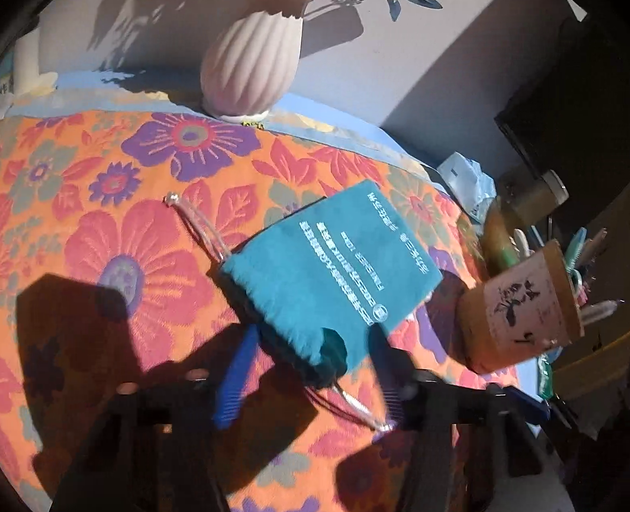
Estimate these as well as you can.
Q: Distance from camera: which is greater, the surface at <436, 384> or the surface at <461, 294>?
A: the surface at <461, 294>
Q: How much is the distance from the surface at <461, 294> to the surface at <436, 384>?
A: 19.7 centimetres
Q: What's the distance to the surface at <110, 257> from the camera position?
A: 10.2 centimetres
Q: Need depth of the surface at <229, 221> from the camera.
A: 15.0 centimetres
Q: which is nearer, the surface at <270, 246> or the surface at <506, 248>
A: the surface at <270, 246>
